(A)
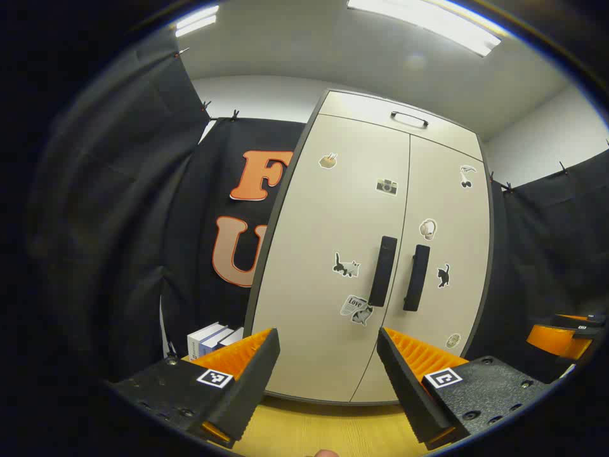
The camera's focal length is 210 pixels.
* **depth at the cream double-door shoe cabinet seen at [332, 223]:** 39.6 cm
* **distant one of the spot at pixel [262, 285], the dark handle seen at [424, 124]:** the dark handle seen at [424, 124]
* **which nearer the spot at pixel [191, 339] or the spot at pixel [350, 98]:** the spot at pixel [191, 339]
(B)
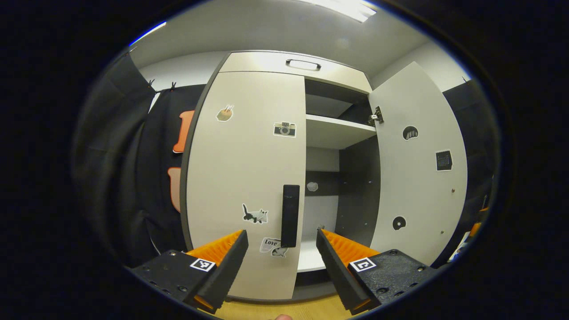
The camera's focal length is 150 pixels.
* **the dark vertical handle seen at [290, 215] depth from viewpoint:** 24.1 cm
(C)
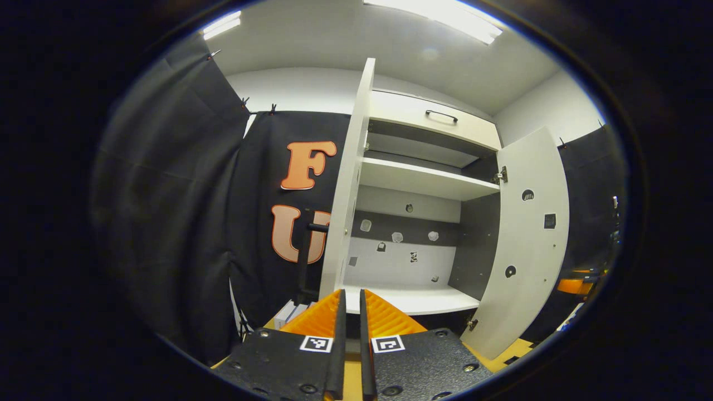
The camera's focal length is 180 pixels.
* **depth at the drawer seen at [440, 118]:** 44.9 cm
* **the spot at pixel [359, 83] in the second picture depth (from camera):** 37.8 cm
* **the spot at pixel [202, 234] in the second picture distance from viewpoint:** 24.1 cm
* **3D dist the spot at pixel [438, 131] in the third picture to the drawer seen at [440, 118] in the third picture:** 5.7 cm
